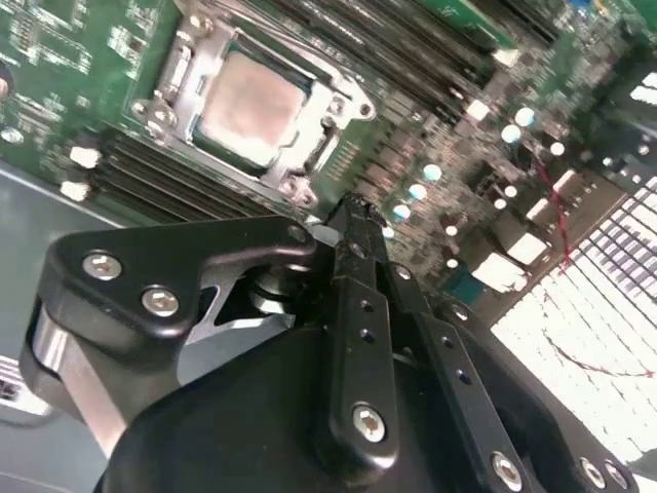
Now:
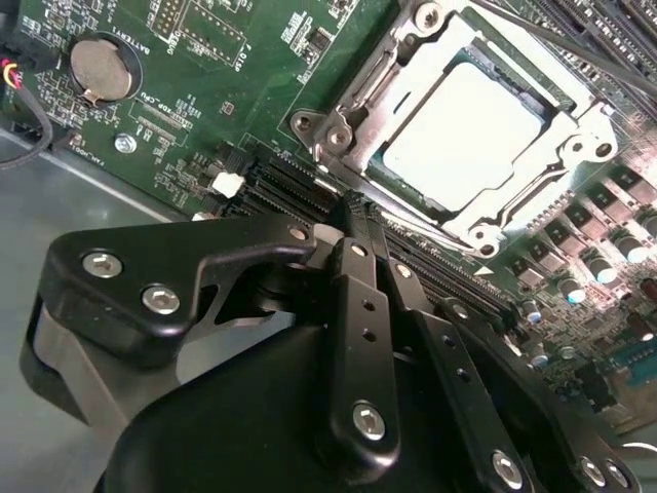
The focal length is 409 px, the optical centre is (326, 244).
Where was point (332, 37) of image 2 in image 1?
[143, 42]
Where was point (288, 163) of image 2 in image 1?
[135, 140]
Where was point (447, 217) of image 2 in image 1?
[261, 172]
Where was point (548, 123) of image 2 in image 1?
[310, 91]
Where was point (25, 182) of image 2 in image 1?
out of view
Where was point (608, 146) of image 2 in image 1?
[366, 106]
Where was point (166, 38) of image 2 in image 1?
[26, 52]
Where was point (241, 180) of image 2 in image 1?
[97, 154]
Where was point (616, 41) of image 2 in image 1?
[341, 28]
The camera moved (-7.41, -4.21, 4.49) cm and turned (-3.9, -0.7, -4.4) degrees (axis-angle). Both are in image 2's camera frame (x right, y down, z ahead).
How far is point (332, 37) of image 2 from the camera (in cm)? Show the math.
Same point in image 1: (143, 42)
Lens distortion: small
Without the rotation = (143, 42) rotated by (3.9, 0.7, 4.4) degrees = (160, -7)
Shift in x = 160 - 332 = -172 px
Pixels from centre = 160 - 326 = -166 px
Depth = (focal length · move right - pixels from centre · move ahead) / shift = (409 · (-7.41) - (-166) · 4.49) / (-172) = (-3030.69 - (-745.34)) / (-172) = -2285.35 / (-172) = 13.3 cm
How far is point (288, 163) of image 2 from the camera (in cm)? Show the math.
Same point in image 1: (135, 140)
Lens distortion: small
Without the rotation = (135, 140) rotated by (3.9, 0.7, 4.4) degrees = (147, 96)
Shift in x = 147 - 288 = -141 px
Pixels from centre = 147 - 326 = -179 px
Depth = (focal length · move right - pixels from centre · move ahead) / shift = (409 · (-7.41) - (-179) · 4.49) / (-141) = (-3030.69 - (-803.71)) / (-141) = -2226.98 / (-141) = 15.8 cm
